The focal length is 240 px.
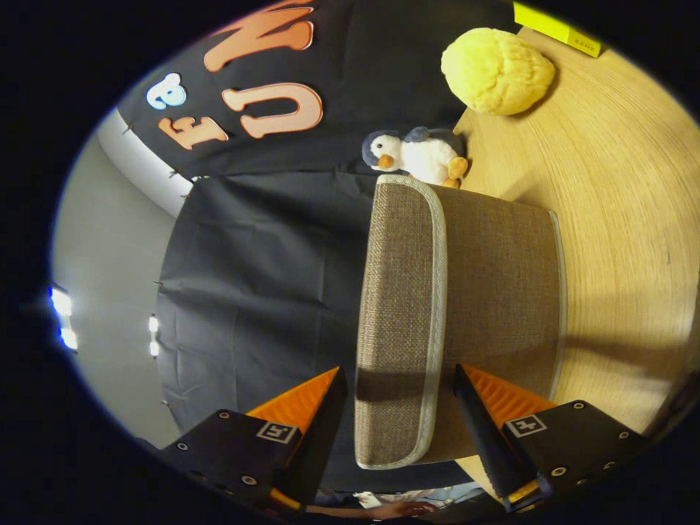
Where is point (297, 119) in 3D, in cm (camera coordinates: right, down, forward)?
(-20.2, -53.2, 63.8)

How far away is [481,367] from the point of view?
0.13 metres

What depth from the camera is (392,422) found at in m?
0.11

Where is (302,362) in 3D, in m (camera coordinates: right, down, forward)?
(-0.193, 0.416, 0.803)

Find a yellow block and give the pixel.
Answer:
(555, 28)

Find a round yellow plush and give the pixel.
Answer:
(496, 70)

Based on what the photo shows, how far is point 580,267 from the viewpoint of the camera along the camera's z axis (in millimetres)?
132

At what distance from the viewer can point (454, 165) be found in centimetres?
37.8

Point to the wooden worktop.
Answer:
(625, 219)

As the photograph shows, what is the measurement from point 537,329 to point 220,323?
1060 mm

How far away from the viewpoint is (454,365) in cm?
12.9

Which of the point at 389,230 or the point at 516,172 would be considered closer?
the point at 389,230

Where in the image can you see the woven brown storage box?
(502,292)

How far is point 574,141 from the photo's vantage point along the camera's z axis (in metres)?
0.12

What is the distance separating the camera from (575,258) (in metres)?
0.14

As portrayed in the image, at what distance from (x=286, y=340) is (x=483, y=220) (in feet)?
2.76

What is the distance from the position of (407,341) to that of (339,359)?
2.468 feet

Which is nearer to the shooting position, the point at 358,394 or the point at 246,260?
the point at 358,394

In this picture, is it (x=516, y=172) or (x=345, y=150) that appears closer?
(x=516, y=172)

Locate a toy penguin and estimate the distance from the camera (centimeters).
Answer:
(416, 156), 40.5 centimeters

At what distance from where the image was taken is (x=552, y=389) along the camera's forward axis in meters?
0.12

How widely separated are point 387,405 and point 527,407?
0.258ft
